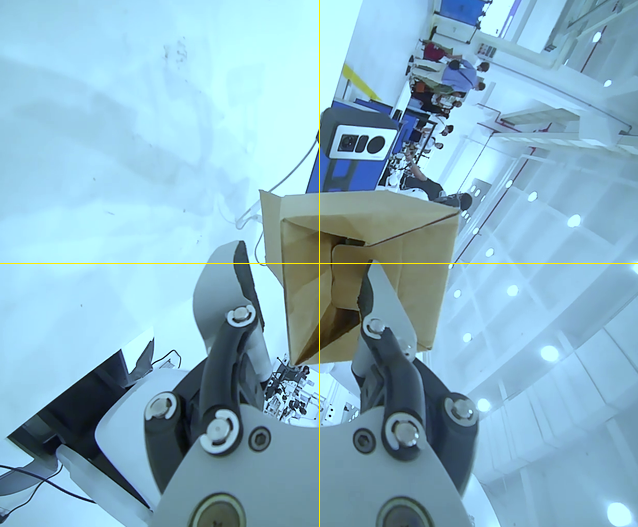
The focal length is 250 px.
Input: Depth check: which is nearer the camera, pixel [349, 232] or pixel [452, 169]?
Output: Pixel [349, 232] is nearer.
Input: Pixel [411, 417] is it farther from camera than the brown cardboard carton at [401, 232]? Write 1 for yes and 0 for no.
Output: 0
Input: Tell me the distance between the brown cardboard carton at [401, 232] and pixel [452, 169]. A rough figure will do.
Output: Close to 26ft.
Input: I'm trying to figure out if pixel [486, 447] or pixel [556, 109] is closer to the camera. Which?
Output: Pixel [486, 447], by the look of it.
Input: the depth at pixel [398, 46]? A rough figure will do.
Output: It's about 12ft away.
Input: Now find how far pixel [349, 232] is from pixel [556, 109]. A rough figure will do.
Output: It comes to 26ft.
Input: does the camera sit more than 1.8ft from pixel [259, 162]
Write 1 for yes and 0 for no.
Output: 0
